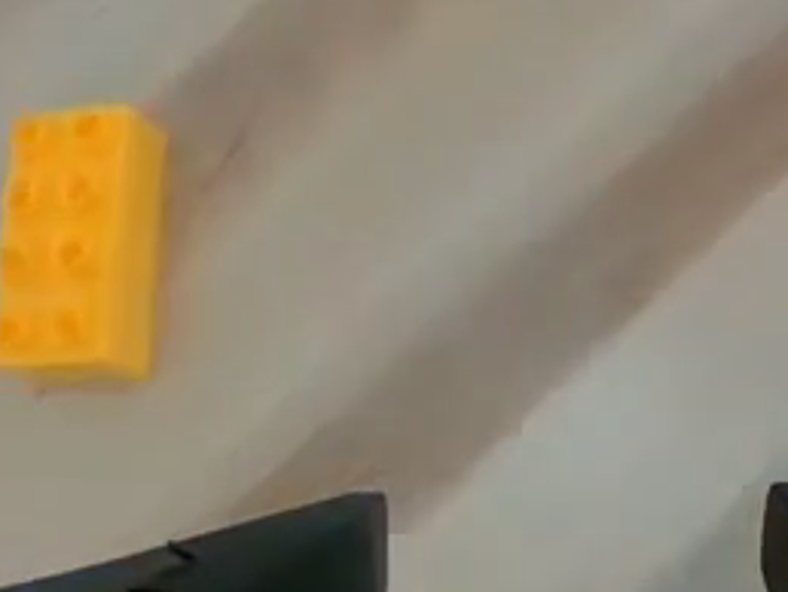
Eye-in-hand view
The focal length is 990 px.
**Question:** Measure the yellow-orange block at column 77, row 260 for me, longest side. [inches] Roughly is fine. Reply in plain English.
**Answer:** That's around 3 inches.

**Question:** teleop here, will the yellow-orange block at column 77, row 260 fit between the pads at 2 inches open?
**Answer:** yes

**Question:** Report the depth value at the yellow-orange block at column 77, row 260. [inches] Roughly is fine. Reply in plain English.
**Answer:** 9 inches or so.

